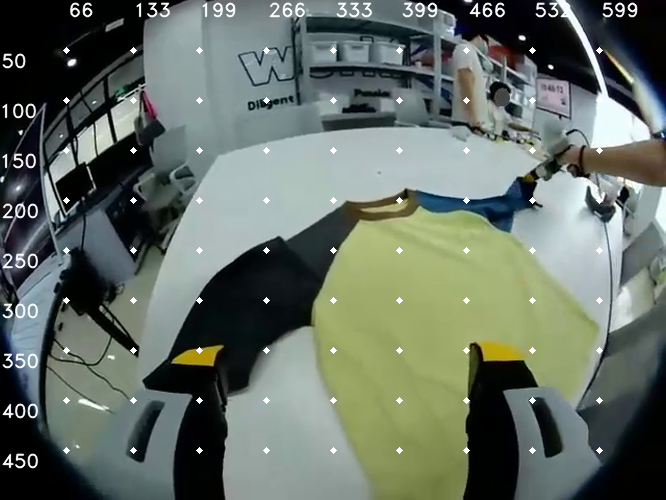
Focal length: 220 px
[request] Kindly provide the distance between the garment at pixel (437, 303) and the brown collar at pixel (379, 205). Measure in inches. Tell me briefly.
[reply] 8.3 inches
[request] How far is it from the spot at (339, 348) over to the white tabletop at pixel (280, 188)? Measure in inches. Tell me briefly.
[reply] Roughly 15.2 inches.
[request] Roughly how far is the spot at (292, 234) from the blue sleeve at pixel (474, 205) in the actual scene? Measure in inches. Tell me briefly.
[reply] Approximately 13.4 inches.
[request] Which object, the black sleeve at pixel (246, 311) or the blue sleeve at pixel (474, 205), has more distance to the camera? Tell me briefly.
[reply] The blue sleeve is the farther one.
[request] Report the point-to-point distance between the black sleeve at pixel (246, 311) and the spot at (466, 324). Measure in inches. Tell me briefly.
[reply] Close to 9.3 inches.
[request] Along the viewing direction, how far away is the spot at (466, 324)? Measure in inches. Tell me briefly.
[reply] Maybe 7.7 inches.
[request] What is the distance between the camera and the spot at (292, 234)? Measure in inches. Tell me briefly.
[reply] It's roughly 13.2 inches from the lens.
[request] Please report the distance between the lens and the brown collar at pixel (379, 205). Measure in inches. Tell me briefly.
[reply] Around 14.8 inches.
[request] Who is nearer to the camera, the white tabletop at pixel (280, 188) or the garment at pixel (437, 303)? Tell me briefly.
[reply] The garment is the nearer one.
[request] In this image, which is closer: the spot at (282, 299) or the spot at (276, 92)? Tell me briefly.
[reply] That would be the spot at (282, 299).
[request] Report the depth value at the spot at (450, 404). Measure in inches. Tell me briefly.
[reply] I'd say 5.4 inches.
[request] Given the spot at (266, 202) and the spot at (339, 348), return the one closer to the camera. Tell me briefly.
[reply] The closer one is the spot at (339, 348).
